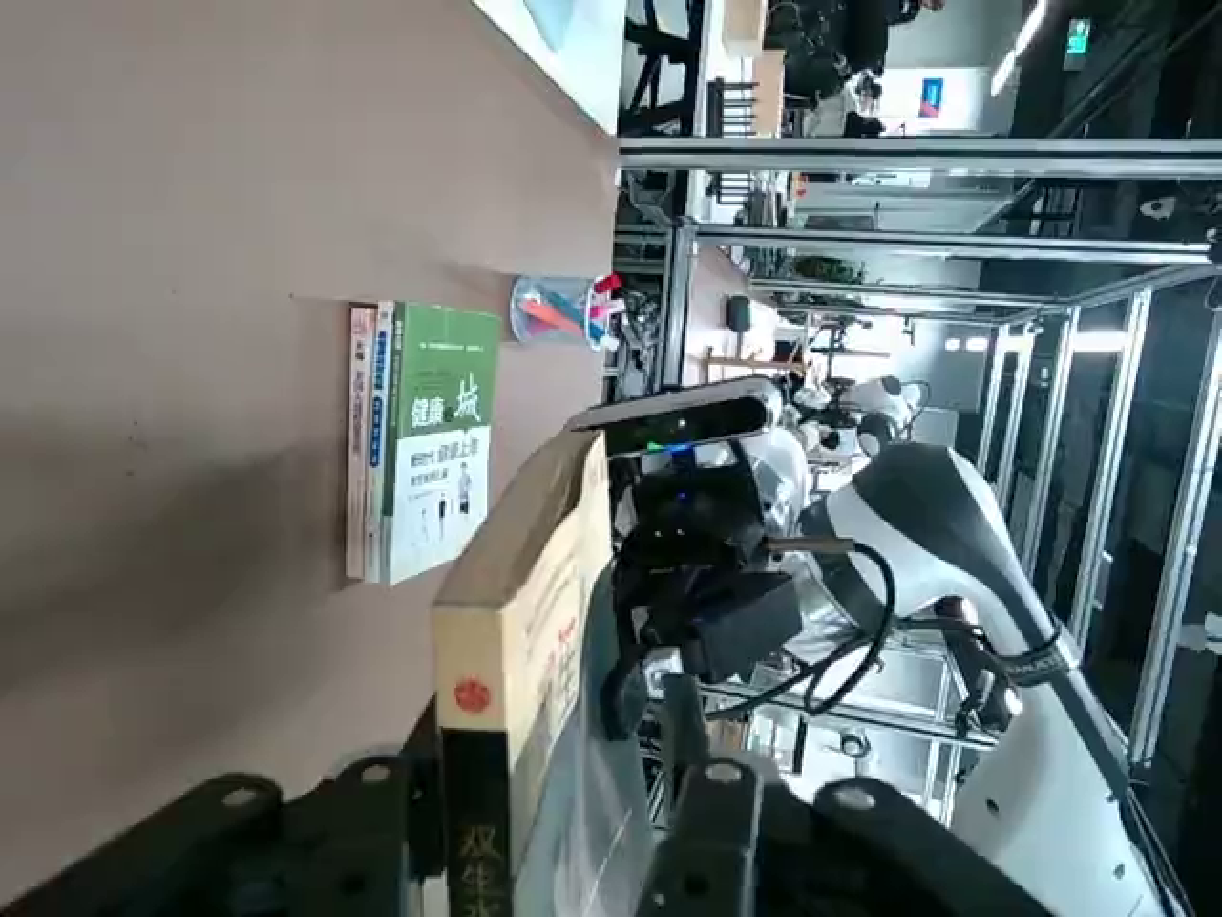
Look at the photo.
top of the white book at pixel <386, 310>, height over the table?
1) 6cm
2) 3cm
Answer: 2) 3cm
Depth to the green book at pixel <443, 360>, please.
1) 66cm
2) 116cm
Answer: 1) 66cm
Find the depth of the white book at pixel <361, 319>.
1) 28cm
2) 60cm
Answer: 2) 60cm
